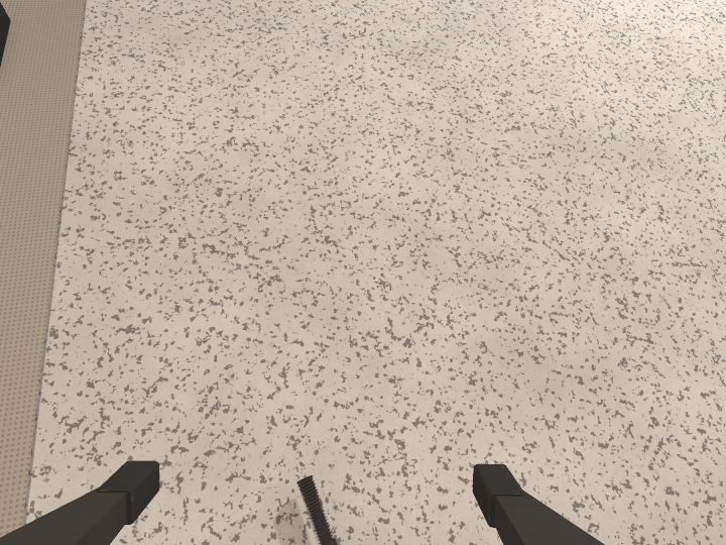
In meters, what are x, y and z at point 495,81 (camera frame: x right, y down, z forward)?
(0.078, -0.113, 0.286)

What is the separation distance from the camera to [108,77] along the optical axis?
25.3 centimetres

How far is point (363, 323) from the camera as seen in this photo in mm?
201

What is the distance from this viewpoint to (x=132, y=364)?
182 millimetres

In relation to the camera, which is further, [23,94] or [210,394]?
[23,94]

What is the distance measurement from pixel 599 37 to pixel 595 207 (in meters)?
0.147

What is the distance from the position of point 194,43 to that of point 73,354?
0.184 metres

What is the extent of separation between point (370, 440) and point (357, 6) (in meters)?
0.264

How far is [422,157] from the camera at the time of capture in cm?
25.0

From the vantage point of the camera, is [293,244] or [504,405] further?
[293,244]

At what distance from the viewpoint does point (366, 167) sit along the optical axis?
0.797ft

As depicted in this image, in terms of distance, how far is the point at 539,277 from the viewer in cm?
22.2

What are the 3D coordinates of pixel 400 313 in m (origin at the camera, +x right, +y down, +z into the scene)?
(0.016, 0.017, 0.205)

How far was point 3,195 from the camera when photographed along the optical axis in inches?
50.11

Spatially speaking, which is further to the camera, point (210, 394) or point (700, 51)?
point (700, 51)

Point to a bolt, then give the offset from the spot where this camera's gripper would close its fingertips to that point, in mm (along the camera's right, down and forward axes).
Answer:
[316,511], offset (-2, 19, 19)

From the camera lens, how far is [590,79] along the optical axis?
297mm

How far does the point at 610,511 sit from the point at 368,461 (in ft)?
0.295
